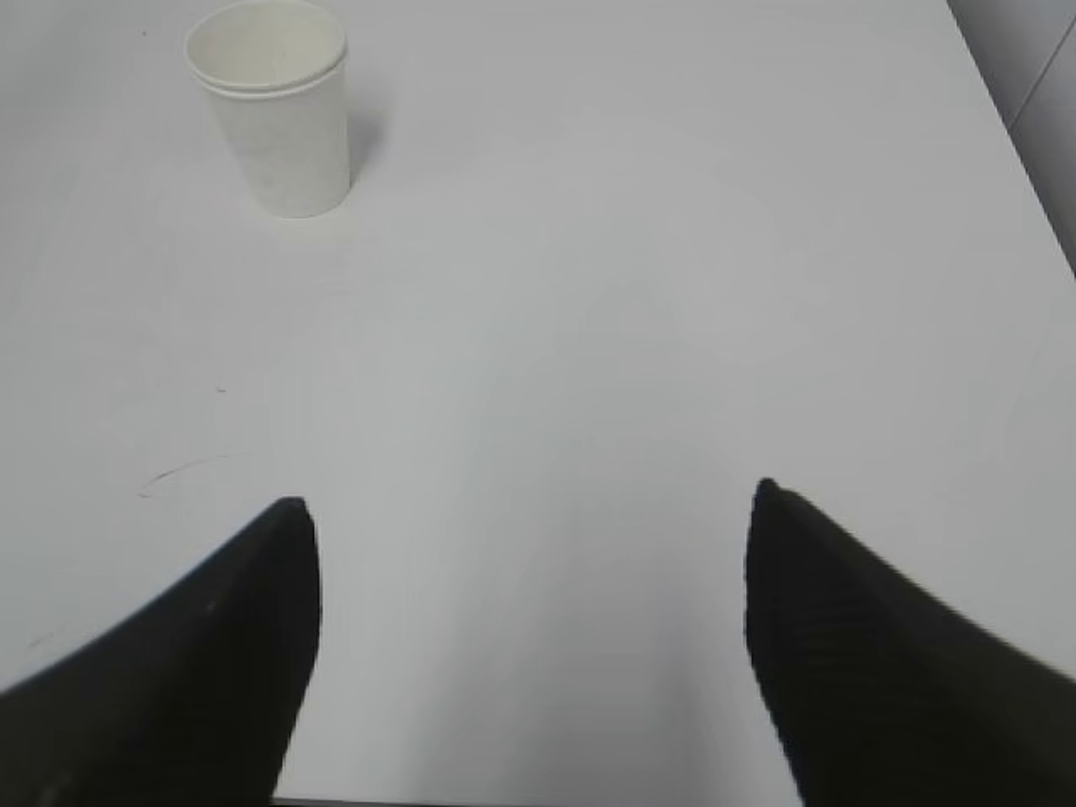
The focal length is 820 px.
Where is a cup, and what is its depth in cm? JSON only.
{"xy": [266, 58], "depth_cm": 44.0}
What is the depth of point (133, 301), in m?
0.409
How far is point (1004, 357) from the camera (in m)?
0.416
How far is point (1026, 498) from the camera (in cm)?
37.0
